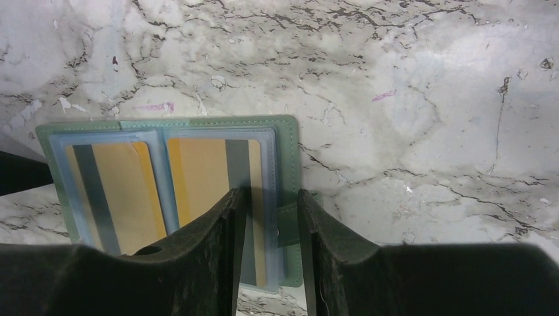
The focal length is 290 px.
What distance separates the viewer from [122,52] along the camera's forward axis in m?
0.15

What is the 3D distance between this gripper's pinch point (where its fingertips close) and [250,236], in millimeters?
36

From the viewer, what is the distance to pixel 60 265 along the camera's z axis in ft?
0.11

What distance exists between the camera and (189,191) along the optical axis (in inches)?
6.63

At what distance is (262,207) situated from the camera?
0.16m

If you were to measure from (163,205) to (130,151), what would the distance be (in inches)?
1.48

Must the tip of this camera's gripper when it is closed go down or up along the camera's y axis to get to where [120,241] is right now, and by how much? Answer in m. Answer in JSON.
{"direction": "down", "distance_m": 0.037}

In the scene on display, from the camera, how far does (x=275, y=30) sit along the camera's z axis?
0.14m

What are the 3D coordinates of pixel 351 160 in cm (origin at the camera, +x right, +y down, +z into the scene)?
(3.6, 0.1, 14.6)

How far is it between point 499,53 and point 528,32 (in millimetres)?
12

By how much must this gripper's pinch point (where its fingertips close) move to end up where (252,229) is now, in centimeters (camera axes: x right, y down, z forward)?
(-1.1, 2.2, 1.8)

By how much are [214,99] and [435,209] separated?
0.418ft

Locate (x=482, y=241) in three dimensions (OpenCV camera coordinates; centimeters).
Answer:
(10.4, 4.2, 14.5)

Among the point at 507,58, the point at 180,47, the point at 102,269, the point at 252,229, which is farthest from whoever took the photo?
the point at 252,229

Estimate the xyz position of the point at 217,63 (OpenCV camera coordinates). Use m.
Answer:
(-0.032, -0.049, 0.145)

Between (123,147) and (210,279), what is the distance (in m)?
0.12

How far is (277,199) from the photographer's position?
0.16 m

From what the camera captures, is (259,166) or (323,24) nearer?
(323,24)

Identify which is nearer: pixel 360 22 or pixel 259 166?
pixel 360 22

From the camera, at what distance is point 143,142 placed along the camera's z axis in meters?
0.16

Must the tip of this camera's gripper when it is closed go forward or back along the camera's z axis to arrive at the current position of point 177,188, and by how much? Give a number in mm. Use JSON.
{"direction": "forward", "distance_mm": 20}

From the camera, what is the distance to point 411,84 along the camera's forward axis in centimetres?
13.0

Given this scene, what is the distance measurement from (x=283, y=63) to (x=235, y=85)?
0.03 m

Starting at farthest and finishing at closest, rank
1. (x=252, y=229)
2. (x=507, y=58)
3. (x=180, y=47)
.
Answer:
(x=252, y=229) > (x=180, y=47) > (x=507, y=58)

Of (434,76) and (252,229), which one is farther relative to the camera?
(252,229)

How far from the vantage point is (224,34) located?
0.14m

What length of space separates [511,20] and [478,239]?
0.337 ft
